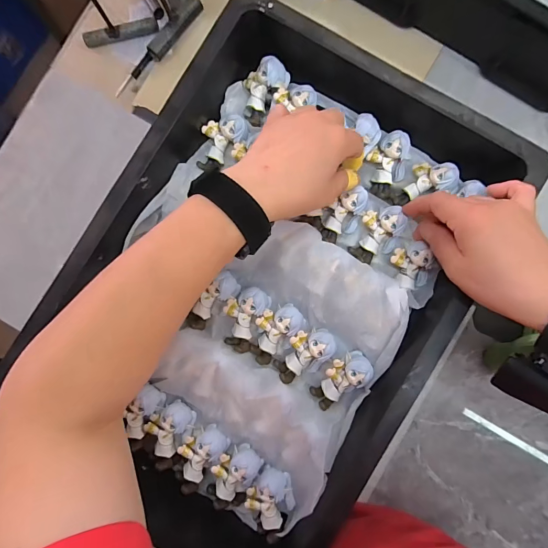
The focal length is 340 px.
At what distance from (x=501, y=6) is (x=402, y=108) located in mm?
278

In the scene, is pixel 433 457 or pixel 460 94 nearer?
pixel 433 457

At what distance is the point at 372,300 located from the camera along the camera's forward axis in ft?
1.033

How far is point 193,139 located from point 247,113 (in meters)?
0.063

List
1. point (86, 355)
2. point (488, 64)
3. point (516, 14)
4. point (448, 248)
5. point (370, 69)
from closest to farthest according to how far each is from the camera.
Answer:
point (86, 355) < point (448, 248) < point (370, 69) < point (516, 14) < point (488, 64)

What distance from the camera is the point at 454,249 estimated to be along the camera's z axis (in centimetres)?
26.3

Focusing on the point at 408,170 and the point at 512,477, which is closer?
the point at 408,170

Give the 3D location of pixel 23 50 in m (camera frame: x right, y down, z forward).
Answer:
(-1.074, -0.947, 1.549)

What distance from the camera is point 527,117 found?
0.575m

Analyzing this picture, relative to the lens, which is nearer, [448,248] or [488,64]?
[448,248]

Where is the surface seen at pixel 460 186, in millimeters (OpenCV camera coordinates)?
(182, -84, 336)

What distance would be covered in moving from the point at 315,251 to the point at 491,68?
1.602 feet

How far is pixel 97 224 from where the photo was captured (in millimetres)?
299

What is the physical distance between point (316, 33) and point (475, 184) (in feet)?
0.642

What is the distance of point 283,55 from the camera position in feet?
1.152

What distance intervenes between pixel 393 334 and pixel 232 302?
0.155 metres

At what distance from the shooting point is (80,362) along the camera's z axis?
200 millimetres

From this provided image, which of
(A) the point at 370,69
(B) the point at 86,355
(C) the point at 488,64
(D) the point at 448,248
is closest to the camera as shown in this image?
(B) the point at 86,355

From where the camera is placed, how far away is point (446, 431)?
507 mm

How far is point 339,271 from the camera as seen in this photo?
1.049ft

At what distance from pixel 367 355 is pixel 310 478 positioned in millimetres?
124

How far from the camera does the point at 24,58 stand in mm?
1566

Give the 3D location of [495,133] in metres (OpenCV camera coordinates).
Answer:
(0.191, -0.120, 0.301)
